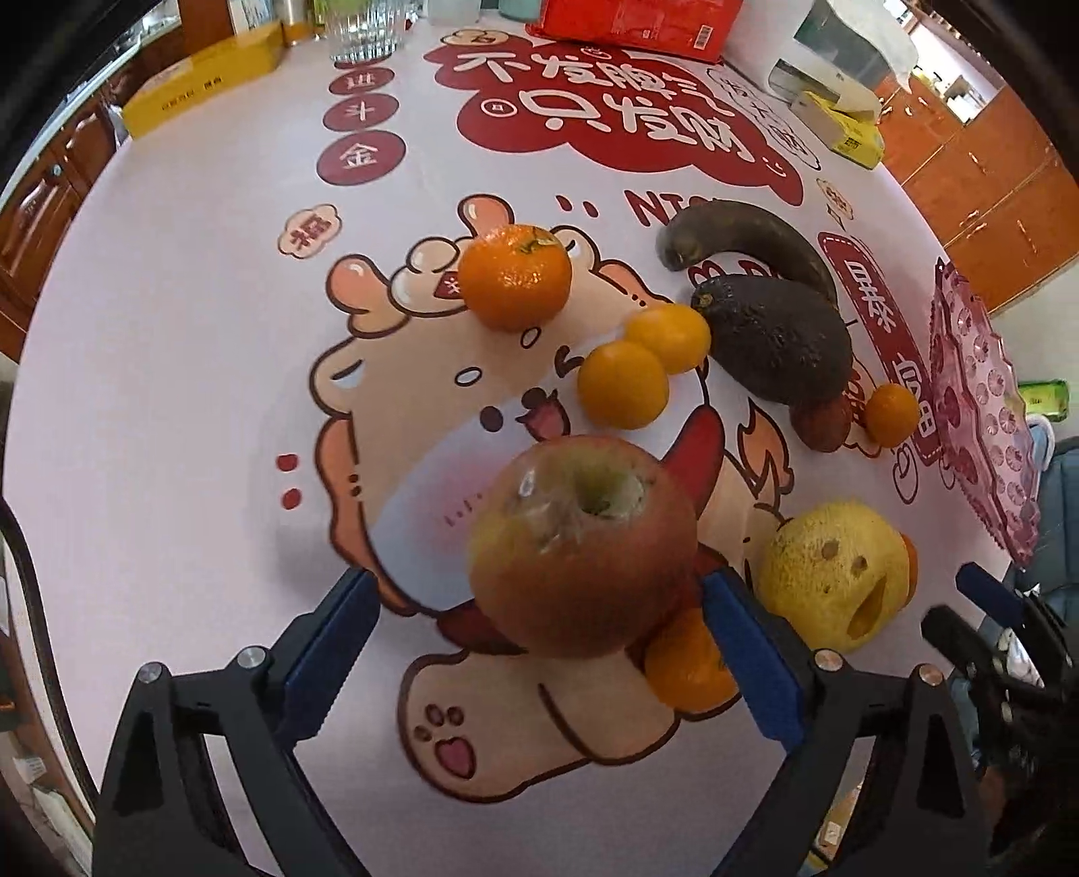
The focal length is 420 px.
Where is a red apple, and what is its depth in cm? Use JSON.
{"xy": [582, 540], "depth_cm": 9.6}
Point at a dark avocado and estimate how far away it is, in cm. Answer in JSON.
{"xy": [781, 339], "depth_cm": 14.5}
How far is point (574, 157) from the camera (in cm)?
20.8
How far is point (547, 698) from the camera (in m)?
0.135
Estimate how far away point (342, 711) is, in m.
0.120
